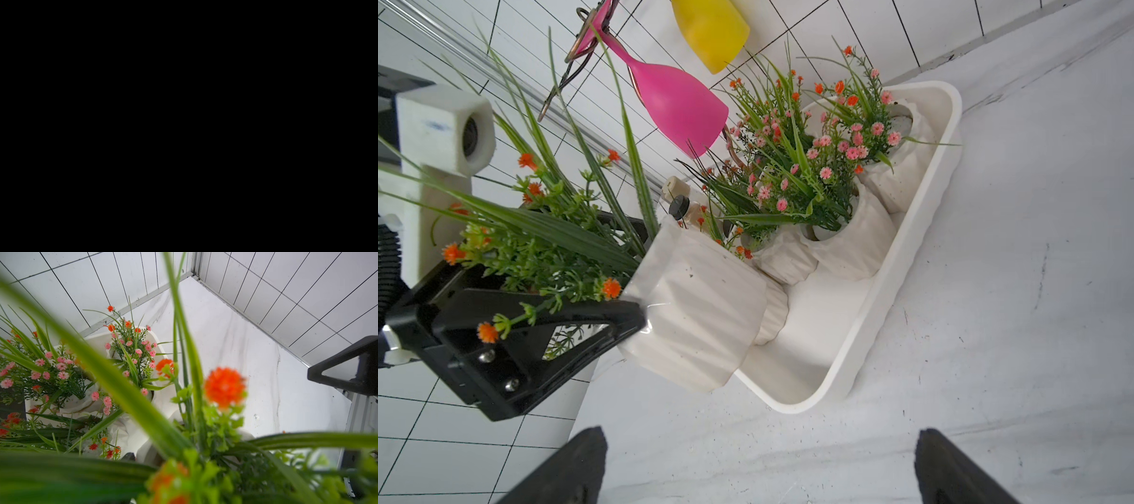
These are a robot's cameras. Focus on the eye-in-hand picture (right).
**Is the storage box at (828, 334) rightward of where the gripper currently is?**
yes

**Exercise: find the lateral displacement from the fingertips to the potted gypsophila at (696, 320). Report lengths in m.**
left 0.039 m

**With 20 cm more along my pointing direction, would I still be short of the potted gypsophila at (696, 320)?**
no

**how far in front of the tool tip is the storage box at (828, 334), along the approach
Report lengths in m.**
0.243 m

